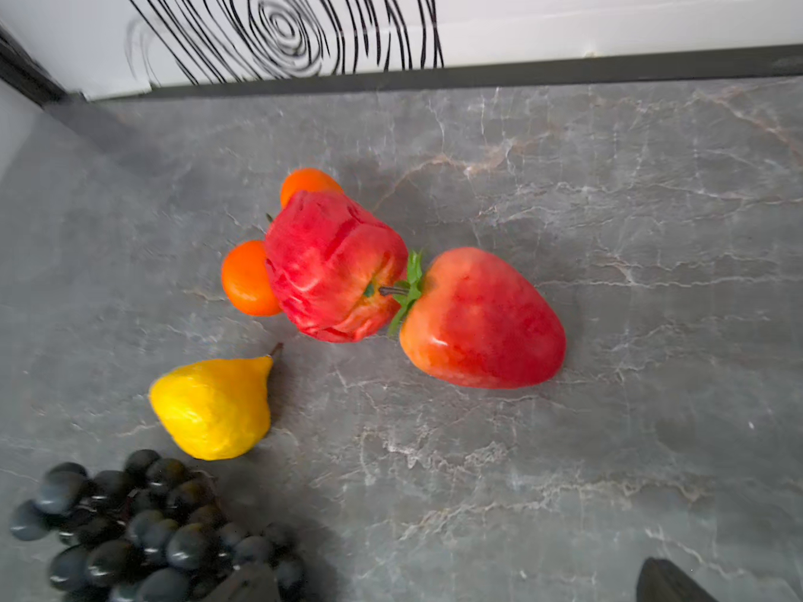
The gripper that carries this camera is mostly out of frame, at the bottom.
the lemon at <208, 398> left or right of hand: left
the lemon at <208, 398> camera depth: 19.7 cm
